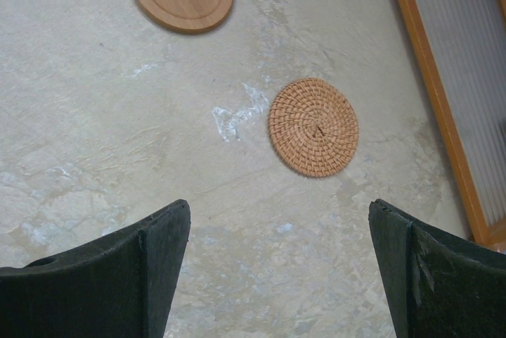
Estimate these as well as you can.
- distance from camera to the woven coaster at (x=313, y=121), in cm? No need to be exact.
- 30 cm or so.
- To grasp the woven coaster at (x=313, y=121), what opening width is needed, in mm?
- That'd be about 100 mm.
